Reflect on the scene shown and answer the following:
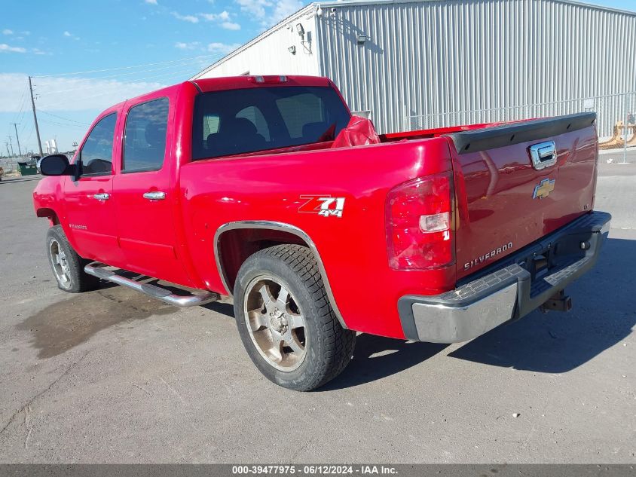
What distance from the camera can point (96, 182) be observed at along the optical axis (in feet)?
15.4

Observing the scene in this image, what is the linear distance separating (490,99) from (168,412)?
19.7 m

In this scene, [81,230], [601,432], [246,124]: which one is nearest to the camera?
[601,432]

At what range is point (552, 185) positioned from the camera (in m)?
3.22

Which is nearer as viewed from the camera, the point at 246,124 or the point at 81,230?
the point at 246,124

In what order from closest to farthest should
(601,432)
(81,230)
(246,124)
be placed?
(601,432) → (246,124) → (81,230)

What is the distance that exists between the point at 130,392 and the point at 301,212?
1.76 metres

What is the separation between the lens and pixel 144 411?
3.24m

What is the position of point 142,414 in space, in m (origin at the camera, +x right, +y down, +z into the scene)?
(-1.06, 1.06, 3.20)

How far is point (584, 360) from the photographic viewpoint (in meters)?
3.40

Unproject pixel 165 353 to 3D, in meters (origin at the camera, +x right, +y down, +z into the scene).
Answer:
(-1.18, 0.89, 4.09)

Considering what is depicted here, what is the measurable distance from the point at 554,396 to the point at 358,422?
1.13m

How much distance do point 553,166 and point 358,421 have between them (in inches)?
74.1

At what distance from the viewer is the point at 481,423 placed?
110 inches

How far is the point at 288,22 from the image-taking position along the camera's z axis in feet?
55.7

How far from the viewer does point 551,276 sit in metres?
3.15

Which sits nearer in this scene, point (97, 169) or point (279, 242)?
point (279, 242)

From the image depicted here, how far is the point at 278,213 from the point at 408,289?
88cm

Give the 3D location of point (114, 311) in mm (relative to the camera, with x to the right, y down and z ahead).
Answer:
(-2017, 723, 5251)

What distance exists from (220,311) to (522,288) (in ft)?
9.91

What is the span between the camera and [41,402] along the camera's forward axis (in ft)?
11.4

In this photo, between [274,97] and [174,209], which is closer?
[174,209]

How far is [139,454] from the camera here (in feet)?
9.17
